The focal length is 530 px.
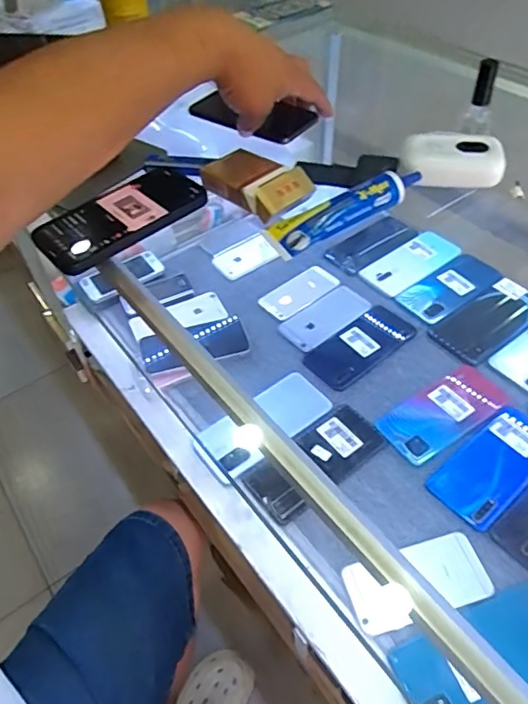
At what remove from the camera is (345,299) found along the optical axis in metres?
0.776

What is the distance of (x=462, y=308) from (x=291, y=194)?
16.07 inches

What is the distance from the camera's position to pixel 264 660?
1049mm

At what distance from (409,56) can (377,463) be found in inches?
28.06

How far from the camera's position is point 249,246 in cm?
87.3

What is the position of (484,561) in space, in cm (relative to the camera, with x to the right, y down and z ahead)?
(21.8, 20.7, 52.8)

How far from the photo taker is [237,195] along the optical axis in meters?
0.466

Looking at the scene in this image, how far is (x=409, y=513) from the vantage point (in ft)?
1.854

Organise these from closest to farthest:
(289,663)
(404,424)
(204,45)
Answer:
(204,45) < (404,424) < (289,663)

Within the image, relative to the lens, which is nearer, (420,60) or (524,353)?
(524,353)

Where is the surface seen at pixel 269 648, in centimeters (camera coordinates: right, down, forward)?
(1.0, 59.2, 106.2)

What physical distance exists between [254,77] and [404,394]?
39.6cm

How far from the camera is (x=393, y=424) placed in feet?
2.066

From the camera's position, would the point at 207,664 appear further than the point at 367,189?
Yes

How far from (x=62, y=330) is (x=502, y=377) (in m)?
0.620

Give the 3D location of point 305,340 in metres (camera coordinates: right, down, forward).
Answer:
(0.056, -0.015, 0.726)

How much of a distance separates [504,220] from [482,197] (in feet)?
0.190

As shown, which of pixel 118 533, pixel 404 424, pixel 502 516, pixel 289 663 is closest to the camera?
pixel 502 516

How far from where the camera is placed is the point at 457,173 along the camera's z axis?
46.7 centimetres

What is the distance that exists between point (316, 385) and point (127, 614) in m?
0.352

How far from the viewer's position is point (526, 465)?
58.4 centimetres

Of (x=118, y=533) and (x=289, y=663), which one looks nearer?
(x=118, y=533)

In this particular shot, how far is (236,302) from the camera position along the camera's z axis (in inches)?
30.92
